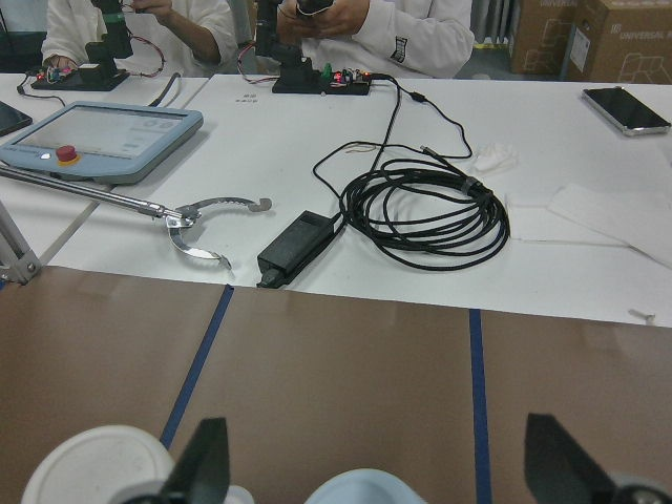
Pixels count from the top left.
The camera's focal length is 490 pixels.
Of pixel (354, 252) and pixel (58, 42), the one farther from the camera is pixel (58, 42).
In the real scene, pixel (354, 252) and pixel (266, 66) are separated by 678 millimetres, point to point.
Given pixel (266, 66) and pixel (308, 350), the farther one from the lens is pixel (266, 66).
